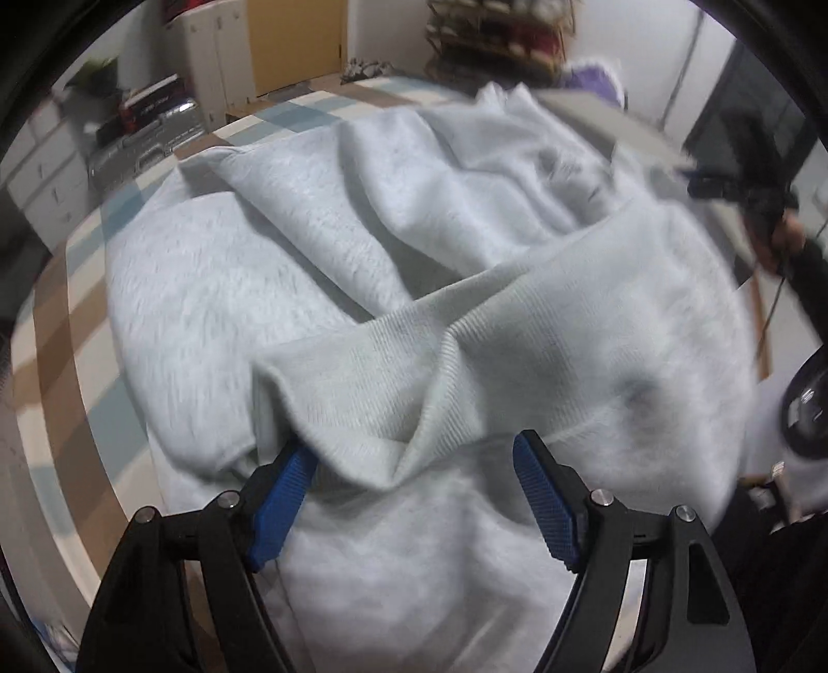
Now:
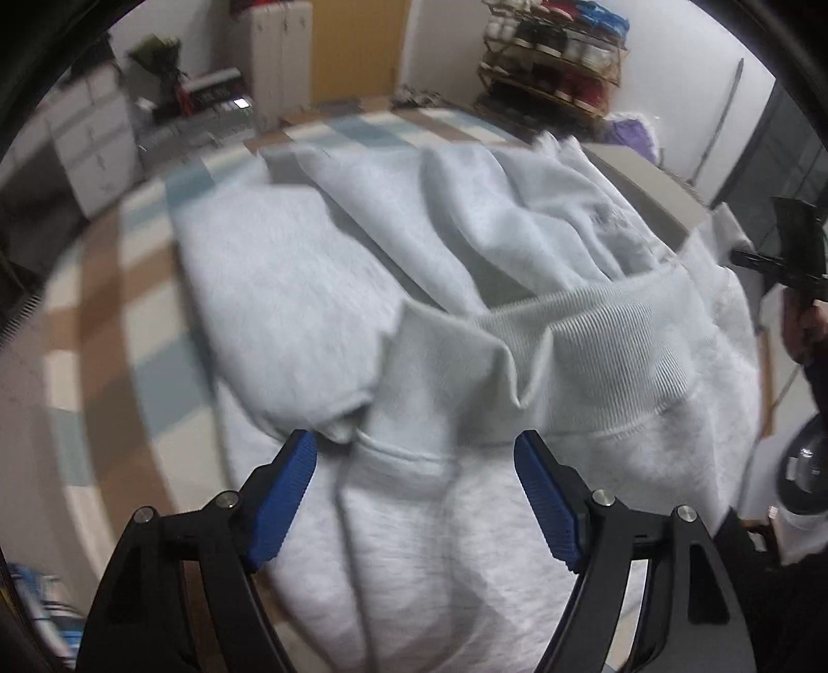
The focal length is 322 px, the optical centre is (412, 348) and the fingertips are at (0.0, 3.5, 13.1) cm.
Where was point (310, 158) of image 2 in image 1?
[221, 159]
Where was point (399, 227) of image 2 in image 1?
[307, 218]
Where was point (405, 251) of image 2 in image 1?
[311, 245]
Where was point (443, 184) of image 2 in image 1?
[358, 159]
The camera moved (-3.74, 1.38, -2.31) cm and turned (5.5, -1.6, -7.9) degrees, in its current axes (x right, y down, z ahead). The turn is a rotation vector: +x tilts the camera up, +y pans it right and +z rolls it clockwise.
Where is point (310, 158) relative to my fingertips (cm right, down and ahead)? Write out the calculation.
Match in image 1: (221, 159)
Lens distortion: too large to triangulate
Estimated depth ≈ 23.5 cm
Right of the camera ≈ -9.0 cm
Down from the camera ≈ -16.7 cm
Offset = (right, down, depth) - fingertips = (-9.0, -16.7, 23.5) - (0.0, 3.5, 13.1) = (-9.0, -20.2, 10.4) cm
Would closing now pinch that exact spot? no
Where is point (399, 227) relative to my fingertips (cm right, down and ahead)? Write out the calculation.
Match in image 1: (307, 218)
Lens distortion: too large to triangulate
Estimated depth ≈ 21.5 cm
Right of the camera ≈ -0.9 cm
Down from the camera ≈ -8.5 cm
Offset = (right, down, depth) - fingertips = (-0.9, -8.5, 21.5) - (0.0, 3.5, 13.1) = (-0.9, -12.0, 8.4) cm
Would closing now pinch that exact spot? no
